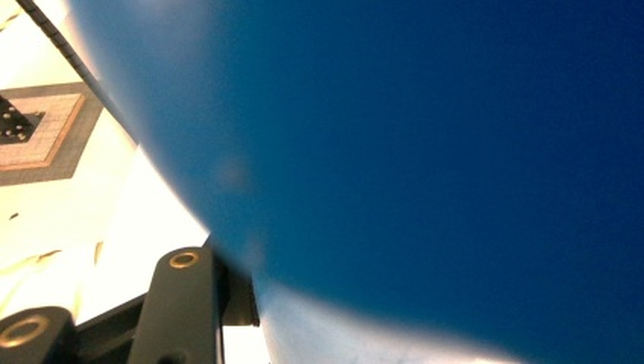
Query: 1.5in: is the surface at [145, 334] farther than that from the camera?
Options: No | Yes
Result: Yes
